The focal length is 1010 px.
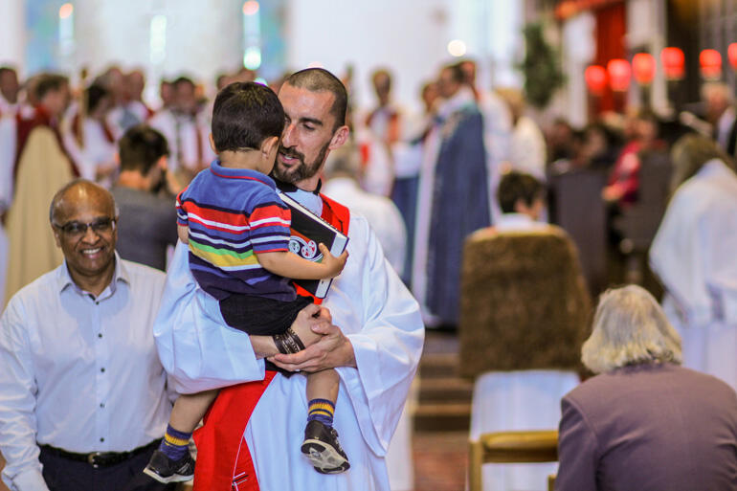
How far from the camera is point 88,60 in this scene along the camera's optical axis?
17.6 meters

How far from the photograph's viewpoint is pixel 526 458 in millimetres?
3588

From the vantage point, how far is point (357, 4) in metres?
18.1

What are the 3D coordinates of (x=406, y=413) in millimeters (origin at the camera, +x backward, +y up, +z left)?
(-5938, -989, -222)

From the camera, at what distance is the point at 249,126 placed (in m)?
2.52

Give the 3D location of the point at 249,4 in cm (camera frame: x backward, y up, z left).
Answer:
(-1814, 433, 214)

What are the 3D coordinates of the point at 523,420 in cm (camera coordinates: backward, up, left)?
(-564, -98, -86)

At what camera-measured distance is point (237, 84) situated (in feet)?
8.46

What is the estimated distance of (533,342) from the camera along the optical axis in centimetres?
546

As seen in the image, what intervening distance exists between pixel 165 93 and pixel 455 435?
388 centimetres

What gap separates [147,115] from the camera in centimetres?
934

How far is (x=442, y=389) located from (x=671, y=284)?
7.72 feet

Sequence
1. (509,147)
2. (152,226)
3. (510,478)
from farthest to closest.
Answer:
1. (509,147)
2. (510,478)
3. (152,226)

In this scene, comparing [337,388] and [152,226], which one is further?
[152,226]

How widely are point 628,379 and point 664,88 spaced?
41.1 ft

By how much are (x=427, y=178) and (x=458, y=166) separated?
1.30 feet

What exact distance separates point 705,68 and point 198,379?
1277 cm

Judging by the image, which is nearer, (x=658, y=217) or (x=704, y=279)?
(x=704, y=279)

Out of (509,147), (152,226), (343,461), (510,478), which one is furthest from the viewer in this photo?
(509,147)

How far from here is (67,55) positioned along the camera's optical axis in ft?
47.6

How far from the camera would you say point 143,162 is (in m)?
4.51

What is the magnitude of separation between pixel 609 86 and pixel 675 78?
276cm

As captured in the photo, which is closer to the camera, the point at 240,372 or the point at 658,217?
the point at 240,372
